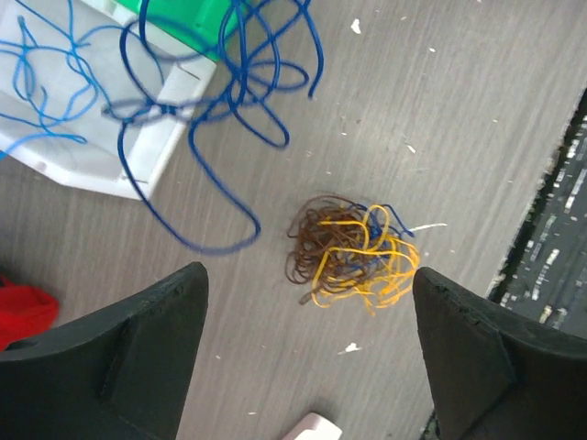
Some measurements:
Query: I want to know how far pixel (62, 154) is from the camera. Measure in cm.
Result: 28.6 cm
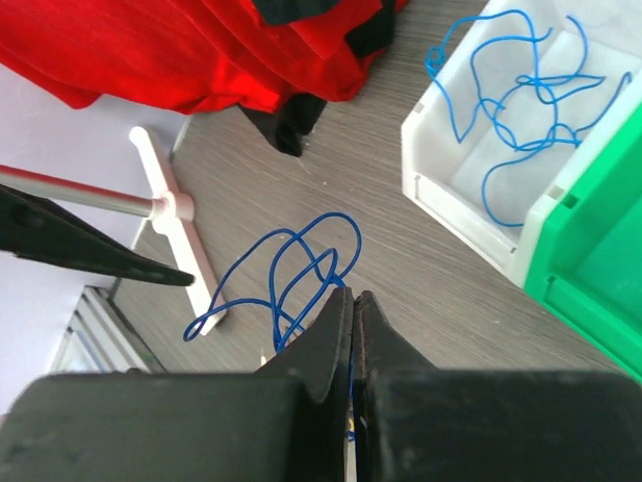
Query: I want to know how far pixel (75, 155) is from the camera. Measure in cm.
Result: 66.6 cm
